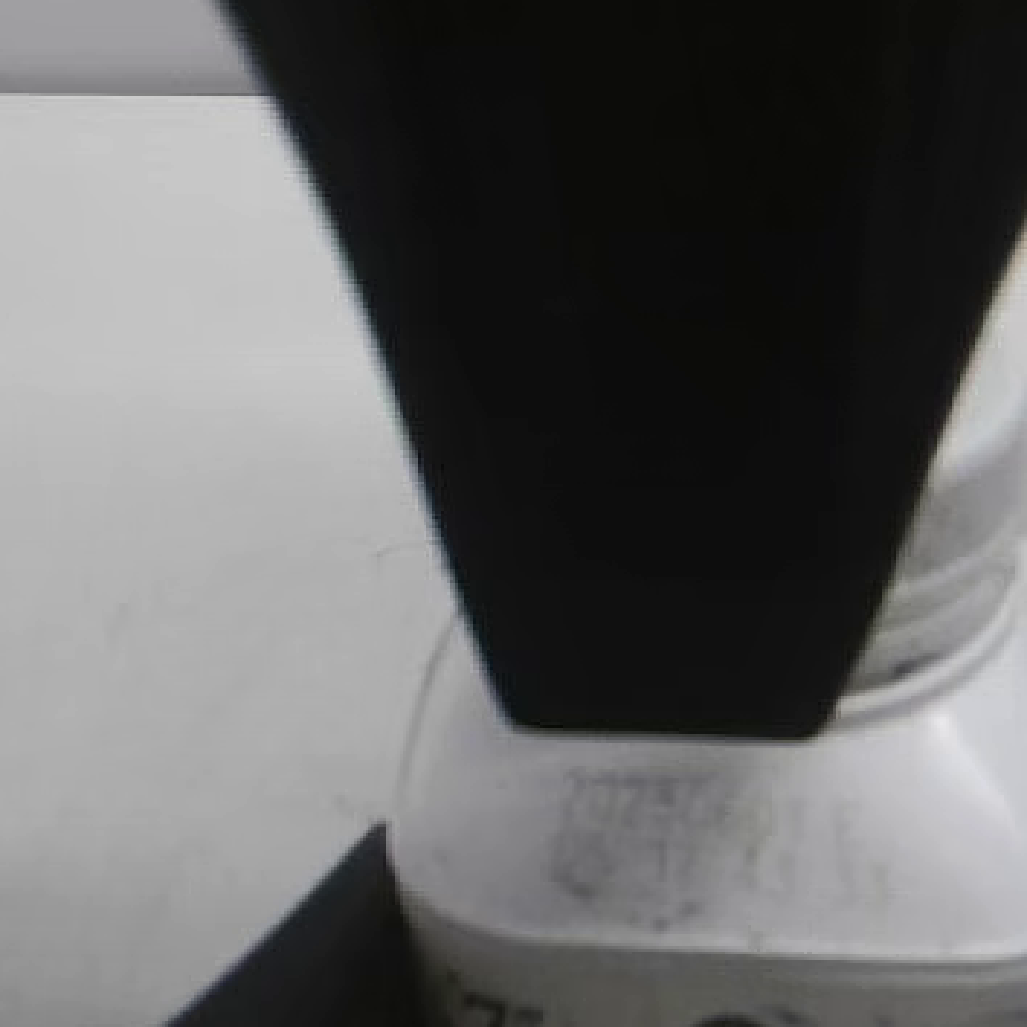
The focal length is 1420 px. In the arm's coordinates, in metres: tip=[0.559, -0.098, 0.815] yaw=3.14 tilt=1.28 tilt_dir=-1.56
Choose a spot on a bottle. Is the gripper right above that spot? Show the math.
Bottle: pixel (755, 938)
Spot straight below the gripper: (758, 931)
Error right in the image ≈ 0.000 m
Error up in the image ≈ -0.015 m
Image right, in the arm's axes = (cos(yaw), sin(yaw)) = (cos(3.14), sin(3.14)) = (-1.000, 0.002)
Image up, in the arm's axes = (-sin(yaw), cos(yaw)) = (-0.002, -1.000)
Move = error right · image right + error up · image up = 0.000 · (-1.000, 0.002) + (-0.015) · (-0.002, -1.000) = (0.000, 0.015) m
Goal = tip + move = (0.559, -0.098) + (0.000, 0.015) = (0.559, -0.083) m
Length of the move = √(0.000² + 0.015²) = 0.015 m
Lined up (within 0.02 m)? 0.015 < 0.02, so yes
